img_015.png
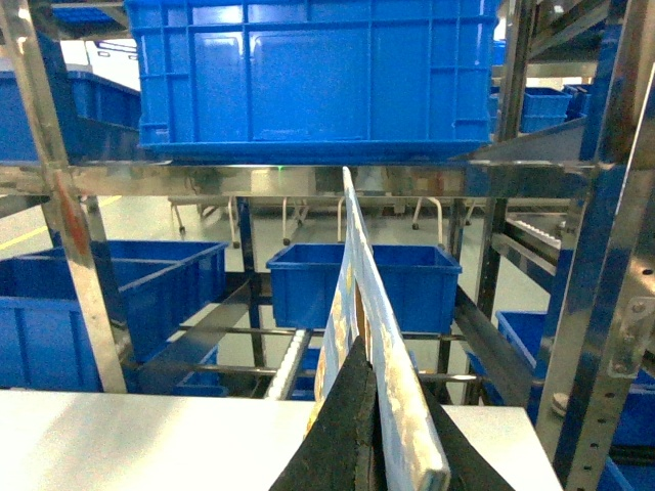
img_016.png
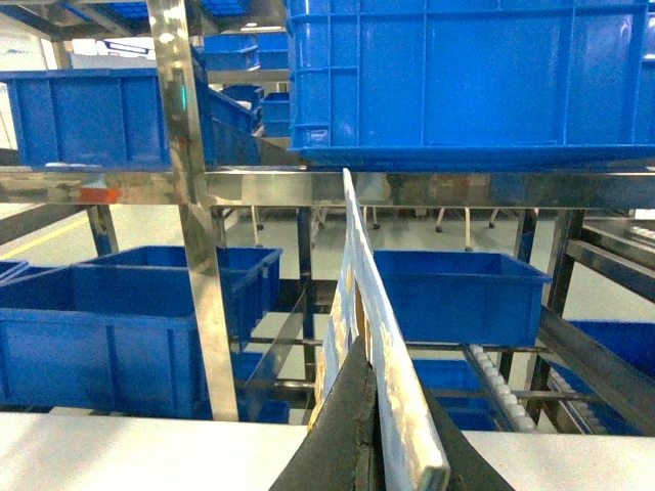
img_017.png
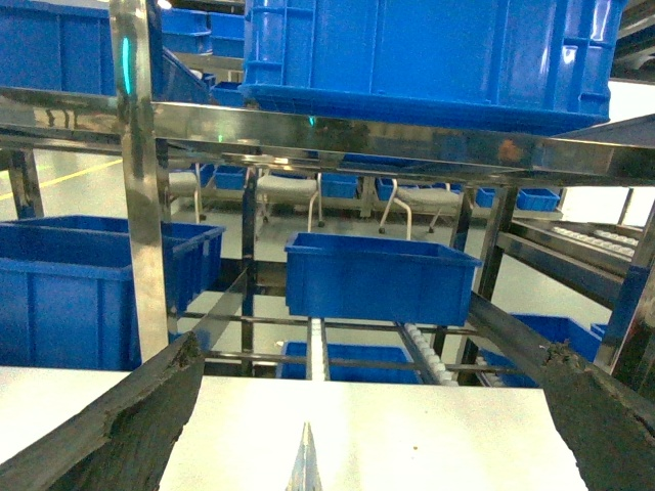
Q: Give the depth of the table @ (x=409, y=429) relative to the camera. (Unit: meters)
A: 0.506 meters.
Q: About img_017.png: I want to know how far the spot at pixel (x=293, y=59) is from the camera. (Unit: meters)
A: 0.419 meters.
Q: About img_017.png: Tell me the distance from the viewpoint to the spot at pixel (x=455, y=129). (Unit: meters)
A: 0.439 meters.
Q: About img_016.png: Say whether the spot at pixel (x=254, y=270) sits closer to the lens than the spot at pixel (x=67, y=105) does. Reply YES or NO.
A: NO.
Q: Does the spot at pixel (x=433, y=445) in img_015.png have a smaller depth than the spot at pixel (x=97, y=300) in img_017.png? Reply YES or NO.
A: YES.
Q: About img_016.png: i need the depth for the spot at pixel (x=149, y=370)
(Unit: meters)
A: 0.639 meters.
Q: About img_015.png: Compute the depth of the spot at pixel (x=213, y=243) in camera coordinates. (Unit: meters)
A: 1.336 meters.
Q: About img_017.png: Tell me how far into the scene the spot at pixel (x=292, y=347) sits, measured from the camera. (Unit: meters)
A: 1.326 meters.
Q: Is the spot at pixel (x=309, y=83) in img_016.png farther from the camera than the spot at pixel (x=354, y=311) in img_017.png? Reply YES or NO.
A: NO.
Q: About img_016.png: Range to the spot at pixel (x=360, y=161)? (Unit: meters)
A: 0.439 meters.
